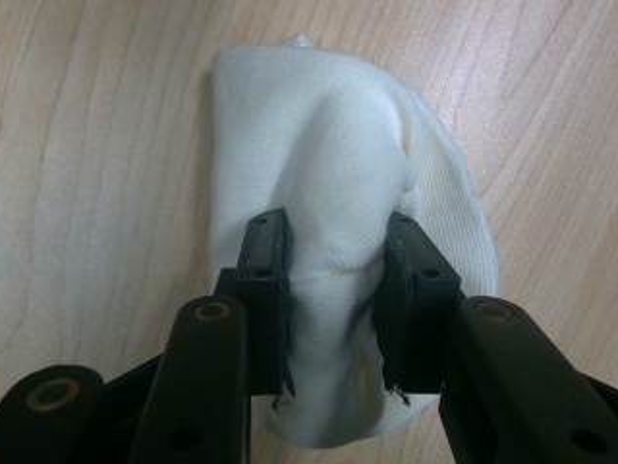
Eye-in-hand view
> How far from the camera would you say the surface at (421, 356) is? Roughly is fine.
8 centimeters.
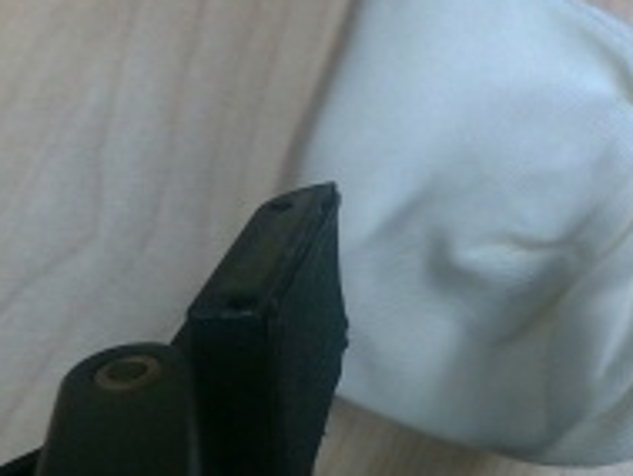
> How far from the camera would you say the surface at (601, 98) is? Roughly is fine.
13 centimeters.
